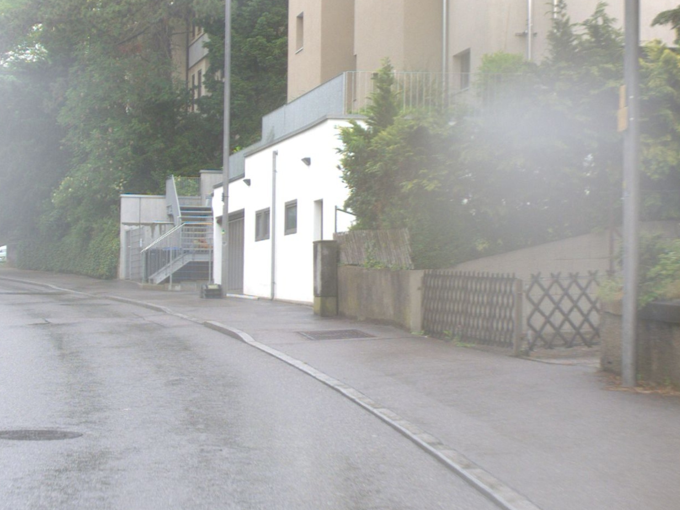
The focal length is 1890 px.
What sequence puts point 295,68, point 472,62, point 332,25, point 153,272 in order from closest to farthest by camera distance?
point 472,62 < point 332,25 < point 153,272 < point 295,68

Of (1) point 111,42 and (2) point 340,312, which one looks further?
(1) point 111,42

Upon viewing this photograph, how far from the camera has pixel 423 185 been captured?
26.9m

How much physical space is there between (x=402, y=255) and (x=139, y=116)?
36857mm

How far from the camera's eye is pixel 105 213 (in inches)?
2659

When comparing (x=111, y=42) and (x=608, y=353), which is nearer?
(x=608, y=353)

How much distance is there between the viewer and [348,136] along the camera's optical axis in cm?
3735

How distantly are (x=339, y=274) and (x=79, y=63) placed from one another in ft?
145

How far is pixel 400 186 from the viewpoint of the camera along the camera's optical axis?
2994cm

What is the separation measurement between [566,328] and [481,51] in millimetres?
15688

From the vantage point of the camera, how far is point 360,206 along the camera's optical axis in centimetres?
3734

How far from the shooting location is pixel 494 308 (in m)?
24.5

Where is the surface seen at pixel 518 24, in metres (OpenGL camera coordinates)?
(3.77, 4.84, -40.05)

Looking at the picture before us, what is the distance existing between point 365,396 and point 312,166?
2280cm

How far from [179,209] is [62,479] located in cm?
5113

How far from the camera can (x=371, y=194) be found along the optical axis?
37.4 m

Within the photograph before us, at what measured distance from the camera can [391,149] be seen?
99.7ft

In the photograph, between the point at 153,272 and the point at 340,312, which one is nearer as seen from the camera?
the point at 340,312

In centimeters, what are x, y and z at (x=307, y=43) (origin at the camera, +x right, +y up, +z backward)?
(-95, 620, -5597)

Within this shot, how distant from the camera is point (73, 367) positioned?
72.8 ft

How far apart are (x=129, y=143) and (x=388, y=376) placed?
148 ft

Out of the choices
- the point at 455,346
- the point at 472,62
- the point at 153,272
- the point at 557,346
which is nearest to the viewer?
the point at 557,346

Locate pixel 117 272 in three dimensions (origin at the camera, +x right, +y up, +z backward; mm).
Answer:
(-7571, -606, -64274)
